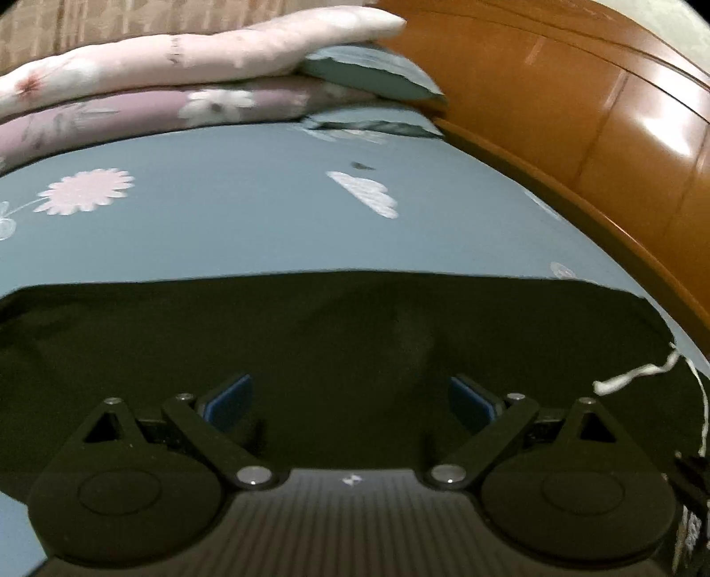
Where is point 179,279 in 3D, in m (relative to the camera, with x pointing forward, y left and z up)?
(0.253, 0.143, 0.015)

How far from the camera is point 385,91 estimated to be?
74.4 cm

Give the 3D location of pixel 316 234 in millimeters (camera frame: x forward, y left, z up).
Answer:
(345, 35, 67)

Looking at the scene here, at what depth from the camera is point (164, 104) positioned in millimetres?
485

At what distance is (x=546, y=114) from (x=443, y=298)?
0.693m

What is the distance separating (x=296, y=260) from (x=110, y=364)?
7.44 inches

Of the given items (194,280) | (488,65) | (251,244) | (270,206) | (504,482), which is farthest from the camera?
(488,65)

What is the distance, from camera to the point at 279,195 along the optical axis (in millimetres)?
393

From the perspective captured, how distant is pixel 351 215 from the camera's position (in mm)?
392

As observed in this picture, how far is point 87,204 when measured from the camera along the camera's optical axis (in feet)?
0.970

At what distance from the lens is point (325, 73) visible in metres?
0.637

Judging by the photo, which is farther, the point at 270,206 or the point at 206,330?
the point at 270,206

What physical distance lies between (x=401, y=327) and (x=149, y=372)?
0.625 ft

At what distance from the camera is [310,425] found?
18.7 cm

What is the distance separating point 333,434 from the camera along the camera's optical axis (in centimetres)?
18.6

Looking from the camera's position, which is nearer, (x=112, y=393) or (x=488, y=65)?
(x=112, y=393)

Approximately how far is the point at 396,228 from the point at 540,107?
63.4 centimetres

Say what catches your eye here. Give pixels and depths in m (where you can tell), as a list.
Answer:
- teal pillow [368,76]: 0.664 m
- blue bed sheet [243,222]: 0.333 m
- dark olive garment [355,320]: 0.257 m
- white drawstring [633,376]
